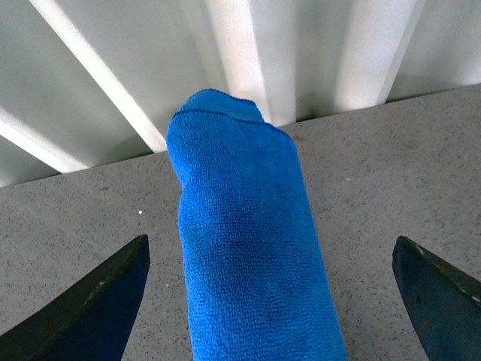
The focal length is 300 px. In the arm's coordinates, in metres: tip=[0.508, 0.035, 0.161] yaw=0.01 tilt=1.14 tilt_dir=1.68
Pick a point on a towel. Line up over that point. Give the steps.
Towel: at (259, 300)
Spot straight below the gripper: (283, 304)
Gap right in the picture ~ -0.012 m
Gap up in the picture ~ 0.000 m
Picture right, in the arm's axes = (cos(yaw), sin(yaw)) = (cos(0.01), sin(0.01)) = (1.000, 0.010)
Picture up, in the arm's axes = (-sin(yaw), cos(yaw)) = (-0.010, 1.000)
Move = gap right * picture right + gap up * picture up = -0.012 * (1.000, 0.010) + 0.000 * (-0.010, 1.000) = (-0.012, 0.000) m
New position = tip + move = (0.508, 0.035) + (-0.012, 0.000) = (0.496, 0.035) m
Distance to move = sqrt((-0.012)**2 + 0.000**2) = 0.012 m
Lined up before the move (within 0.02 m)? 0.012 < 0.02, so yes
